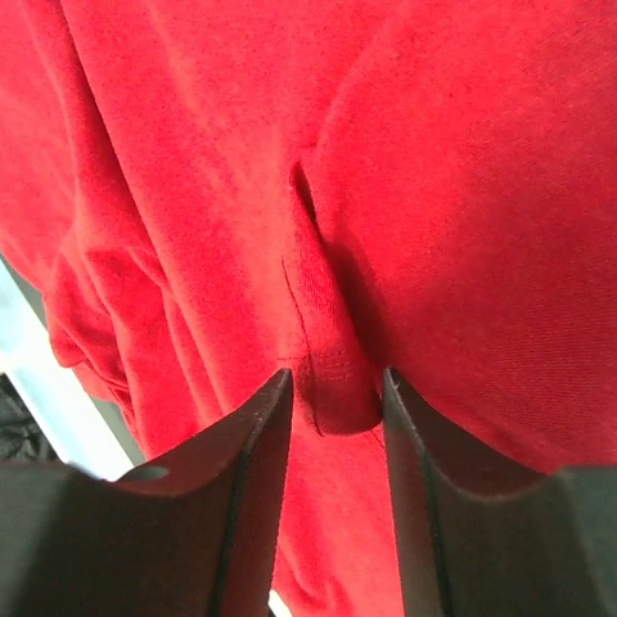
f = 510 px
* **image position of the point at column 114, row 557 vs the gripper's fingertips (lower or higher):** lower
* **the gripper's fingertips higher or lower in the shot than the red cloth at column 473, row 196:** lower
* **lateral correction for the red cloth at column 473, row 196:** right
